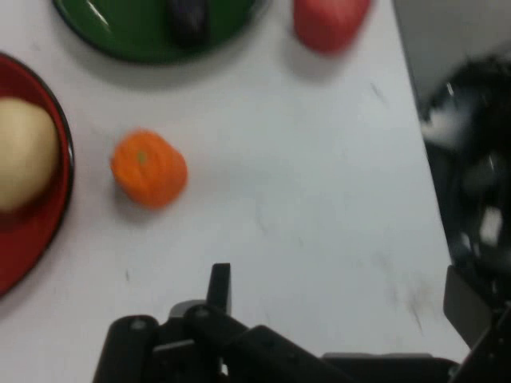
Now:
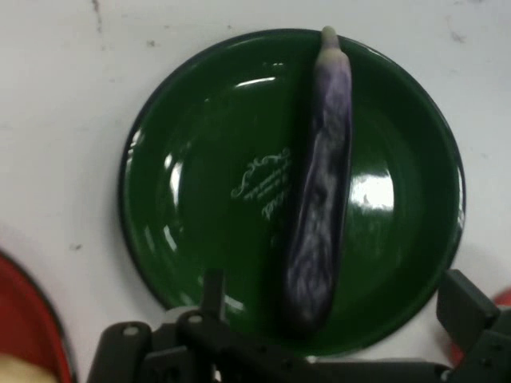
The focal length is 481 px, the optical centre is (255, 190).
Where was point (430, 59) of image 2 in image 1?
out of view
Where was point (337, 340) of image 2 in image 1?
[216, 49]
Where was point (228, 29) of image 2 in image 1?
out of view
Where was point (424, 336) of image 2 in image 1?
[280, 42]
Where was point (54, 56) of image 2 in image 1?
out of view
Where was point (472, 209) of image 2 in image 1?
out of view
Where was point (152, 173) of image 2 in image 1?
out of view
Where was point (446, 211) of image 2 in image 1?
out of view
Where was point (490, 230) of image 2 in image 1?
out of view
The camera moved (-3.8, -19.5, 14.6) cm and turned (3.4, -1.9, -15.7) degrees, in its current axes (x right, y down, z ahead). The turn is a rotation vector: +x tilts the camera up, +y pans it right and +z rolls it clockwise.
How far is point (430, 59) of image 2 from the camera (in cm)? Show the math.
In image 1: out of view, so can't triangulate
Estimated depth: about 38.9 cm
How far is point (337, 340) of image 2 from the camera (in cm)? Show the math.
In image 1: (216, 49)
Lens distortion: small
With the camera's turn undone = (216, 49) rotated by (-3.4, 1.9, 15.7) degrees = (267, 76)
Disparity in y = 76 - 340 = -264 px
Pixels from centre = 76 - 190 = -114 px
Depth = (focal length * move down - pixels from centre * move ahead) / disparity = (481 * (-19.5) - (-114) * 14.6) / (-264) = (-9379.5 - (-1664.4)) / (-264) = -7715.1 / (-264) = 29.2 cm
